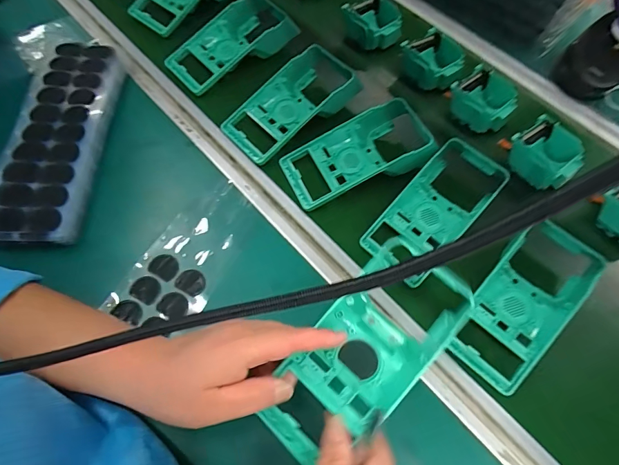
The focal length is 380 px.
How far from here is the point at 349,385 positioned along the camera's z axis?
0.956ft

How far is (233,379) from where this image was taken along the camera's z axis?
265 mm

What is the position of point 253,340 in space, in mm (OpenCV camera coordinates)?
(-39, 75, 268)

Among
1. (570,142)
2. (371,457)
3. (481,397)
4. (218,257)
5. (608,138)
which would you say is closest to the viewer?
(371,457)

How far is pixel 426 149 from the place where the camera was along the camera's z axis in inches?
17.57

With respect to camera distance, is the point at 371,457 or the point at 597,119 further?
the point at 597,119

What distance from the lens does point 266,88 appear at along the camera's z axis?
507mm

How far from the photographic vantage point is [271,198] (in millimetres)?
465

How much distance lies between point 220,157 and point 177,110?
110mm

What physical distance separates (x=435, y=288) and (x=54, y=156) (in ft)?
1.476

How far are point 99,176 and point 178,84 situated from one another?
195 mm

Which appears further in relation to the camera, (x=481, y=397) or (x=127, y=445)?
(x=481, y=397)

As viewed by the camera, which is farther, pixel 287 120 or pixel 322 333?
pixel 287 120

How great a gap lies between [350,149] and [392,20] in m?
0.255

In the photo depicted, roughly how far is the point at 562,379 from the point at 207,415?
37.8cm

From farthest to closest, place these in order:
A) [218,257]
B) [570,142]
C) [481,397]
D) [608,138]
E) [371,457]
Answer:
[608,138], [570,142], [218,257], [481,397], [371,457]

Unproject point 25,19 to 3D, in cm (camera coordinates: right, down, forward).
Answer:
(-44.8, -33.5, 60.7)

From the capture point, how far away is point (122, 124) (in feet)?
1.605

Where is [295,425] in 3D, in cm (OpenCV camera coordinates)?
(-1.0, 14.0, 27.8)

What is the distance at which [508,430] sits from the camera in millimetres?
353

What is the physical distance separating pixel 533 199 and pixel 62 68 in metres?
0.649

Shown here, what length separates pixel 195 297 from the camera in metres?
0.398

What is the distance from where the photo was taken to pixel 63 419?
0.258 m
